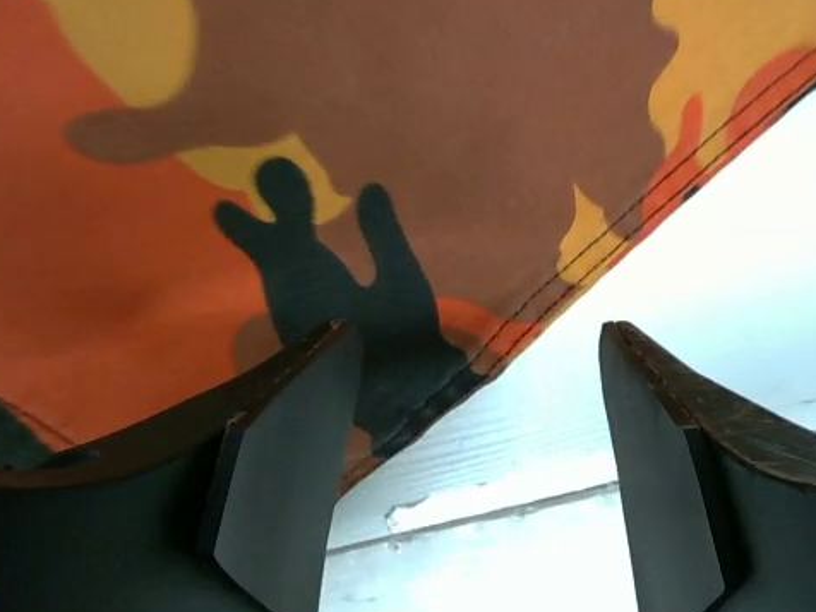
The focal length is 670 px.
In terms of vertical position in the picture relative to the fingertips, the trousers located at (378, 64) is further up.
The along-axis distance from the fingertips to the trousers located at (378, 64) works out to 5.1 centimeters.
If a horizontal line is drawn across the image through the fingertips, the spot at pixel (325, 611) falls below it.
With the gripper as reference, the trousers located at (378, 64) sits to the left.
